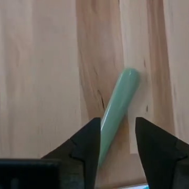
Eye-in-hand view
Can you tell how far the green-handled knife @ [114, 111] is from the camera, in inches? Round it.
6 in
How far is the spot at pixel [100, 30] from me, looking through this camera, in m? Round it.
0.16 m
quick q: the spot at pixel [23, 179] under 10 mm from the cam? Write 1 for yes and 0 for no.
0
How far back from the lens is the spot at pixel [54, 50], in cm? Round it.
16 cm
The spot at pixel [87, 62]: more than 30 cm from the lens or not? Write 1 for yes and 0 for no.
0
